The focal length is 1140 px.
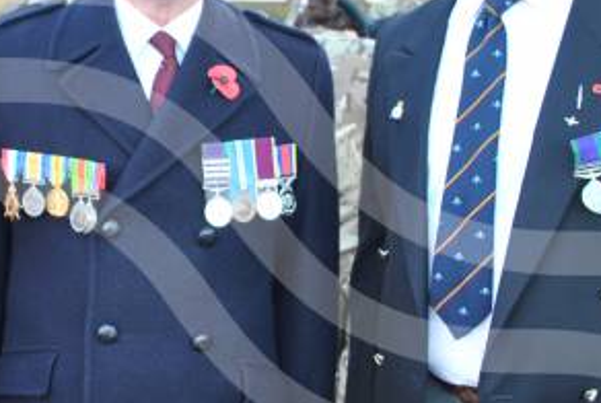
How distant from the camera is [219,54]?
2.56m

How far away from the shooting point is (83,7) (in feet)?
8.52

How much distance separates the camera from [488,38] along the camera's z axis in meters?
2.49

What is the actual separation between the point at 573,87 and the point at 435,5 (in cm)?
45

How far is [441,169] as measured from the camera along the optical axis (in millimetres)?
2506

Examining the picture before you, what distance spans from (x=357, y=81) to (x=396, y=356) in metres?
1.79

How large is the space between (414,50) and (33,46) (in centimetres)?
87

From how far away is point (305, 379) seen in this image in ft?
8.77

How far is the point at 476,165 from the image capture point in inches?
95.6

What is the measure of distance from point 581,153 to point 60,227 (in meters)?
1.10

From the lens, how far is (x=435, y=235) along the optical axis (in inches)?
97.6

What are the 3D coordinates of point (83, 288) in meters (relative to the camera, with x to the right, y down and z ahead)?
(-0.48, 0.19, 2.47)

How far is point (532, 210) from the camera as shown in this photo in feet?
7.74

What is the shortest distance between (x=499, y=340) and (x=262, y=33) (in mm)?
913

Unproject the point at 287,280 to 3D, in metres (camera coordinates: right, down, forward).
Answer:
(-0.03, 0.18, 2.68)

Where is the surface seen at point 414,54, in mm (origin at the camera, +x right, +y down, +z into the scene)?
(256, -335, 2628)

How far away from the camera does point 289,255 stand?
2.69 meters

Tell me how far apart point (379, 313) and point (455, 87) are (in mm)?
528
